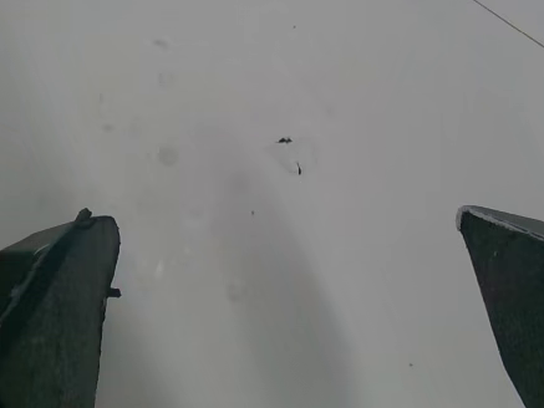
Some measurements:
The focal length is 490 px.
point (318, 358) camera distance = 14.2 cm
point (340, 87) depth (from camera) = 17.6 cm
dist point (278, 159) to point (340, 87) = 3.9 cm
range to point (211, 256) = 14.4 cm
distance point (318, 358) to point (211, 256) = 4.2 cm
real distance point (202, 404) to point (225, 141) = 7.7 cm
